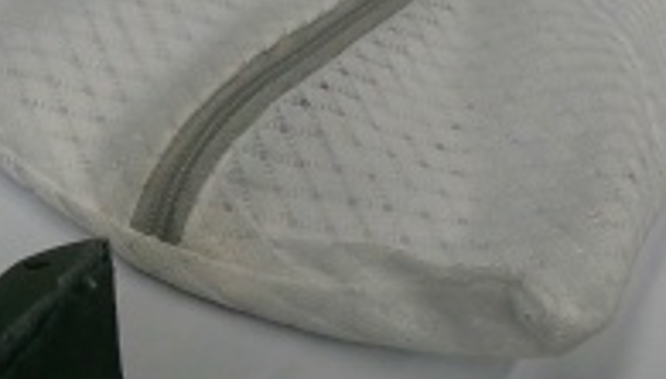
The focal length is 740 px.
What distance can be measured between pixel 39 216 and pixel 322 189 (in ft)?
0.19

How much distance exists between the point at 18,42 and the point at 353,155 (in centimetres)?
8.4

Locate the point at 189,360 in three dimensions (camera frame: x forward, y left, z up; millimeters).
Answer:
(134, 26, -31)

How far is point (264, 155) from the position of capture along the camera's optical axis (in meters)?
0.16

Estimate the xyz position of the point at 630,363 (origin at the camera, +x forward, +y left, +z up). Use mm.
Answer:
(139, -57, -33)

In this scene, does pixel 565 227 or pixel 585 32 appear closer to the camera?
pixel 565 227

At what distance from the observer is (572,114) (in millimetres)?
169

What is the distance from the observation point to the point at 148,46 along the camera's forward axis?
178mm

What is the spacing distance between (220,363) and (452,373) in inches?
1.68

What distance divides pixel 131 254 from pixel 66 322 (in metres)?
0.07

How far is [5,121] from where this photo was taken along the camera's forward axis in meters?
0.16

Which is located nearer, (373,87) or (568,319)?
(568,319)

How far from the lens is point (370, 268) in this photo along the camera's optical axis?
14.1cm

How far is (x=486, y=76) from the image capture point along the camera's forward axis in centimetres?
18.0

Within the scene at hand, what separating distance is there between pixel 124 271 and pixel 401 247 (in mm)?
54

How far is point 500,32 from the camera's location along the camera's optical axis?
19.0 cm

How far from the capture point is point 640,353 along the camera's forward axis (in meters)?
0.14

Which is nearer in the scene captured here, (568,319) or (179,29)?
(568,319)

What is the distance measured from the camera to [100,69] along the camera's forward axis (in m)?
0.17

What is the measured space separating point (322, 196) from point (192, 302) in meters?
0.03

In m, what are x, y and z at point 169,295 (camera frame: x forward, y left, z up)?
(0.141, 0.031, -0.020)
